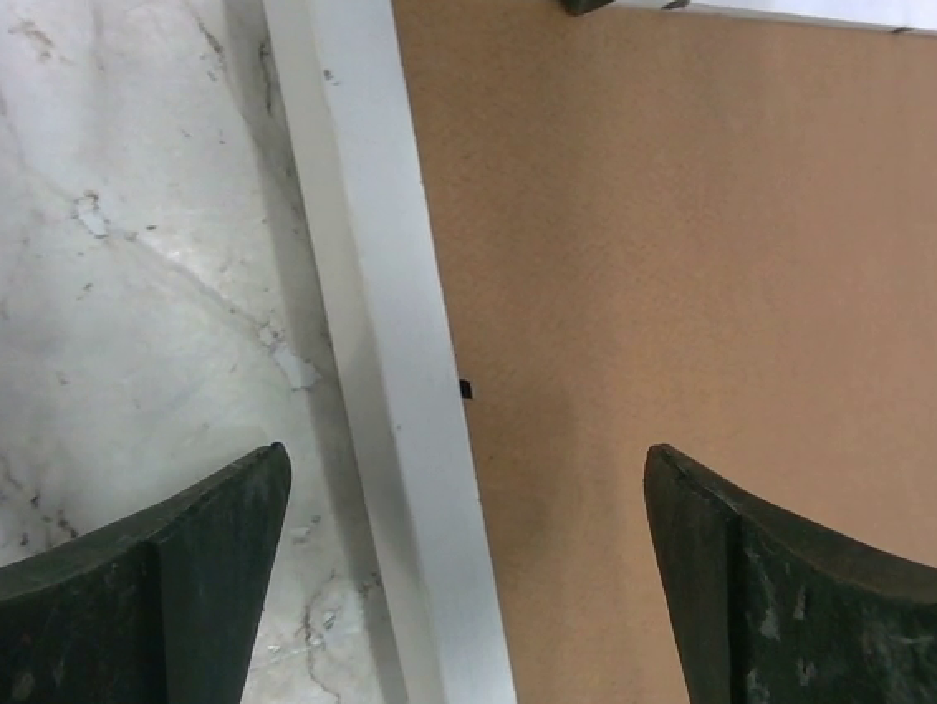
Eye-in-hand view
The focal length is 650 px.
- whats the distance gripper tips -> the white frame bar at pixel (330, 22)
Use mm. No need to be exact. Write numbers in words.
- Ninety-four millimetres
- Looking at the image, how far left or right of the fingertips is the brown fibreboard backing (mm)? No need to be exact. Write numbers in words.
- Right by eighty-one millimetres
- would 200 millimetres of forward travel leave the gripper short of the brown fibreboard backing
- No
